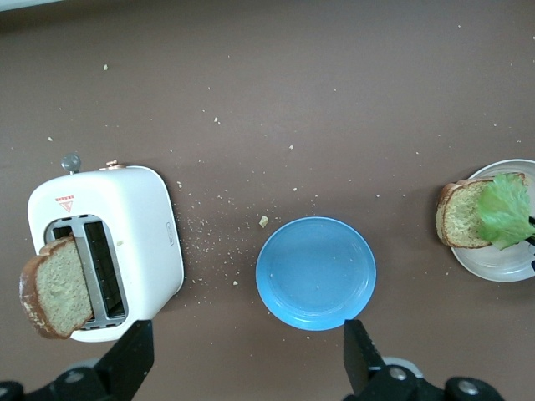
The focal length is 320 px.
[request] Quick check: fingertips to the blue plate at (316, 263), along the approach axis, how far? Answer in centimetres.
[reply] approximately 38.1 centimetres
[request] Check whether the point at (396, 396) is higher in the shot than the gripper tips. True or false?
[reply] false
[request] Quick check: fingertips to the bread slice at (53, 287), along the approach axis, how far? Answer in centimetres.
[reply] approximately 19.3 centimetres
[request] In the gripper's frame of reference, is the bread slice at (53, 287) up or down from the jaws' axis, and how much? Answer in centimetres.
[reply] 4.9 centimetres down
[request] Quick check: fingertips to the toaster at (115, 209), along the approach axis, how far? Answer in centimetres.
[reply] approximately 23.4 centimetres
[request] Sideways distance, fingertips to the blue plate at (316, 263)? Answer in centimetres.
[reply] 8.8 centimetres to the right
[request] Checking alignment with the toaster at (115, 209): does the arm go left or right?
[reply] left
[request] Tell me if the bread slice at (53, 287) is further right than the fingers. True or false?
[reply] false
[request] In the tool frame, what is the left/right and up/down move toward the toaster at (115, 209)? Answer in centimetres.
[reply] 17.9 centimetres to the left; 3.6 centimetres up
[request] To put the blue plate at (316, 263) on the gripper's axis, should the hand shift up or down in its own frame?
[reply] down
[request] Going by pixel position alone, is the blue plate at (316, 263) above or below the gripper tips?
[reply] above
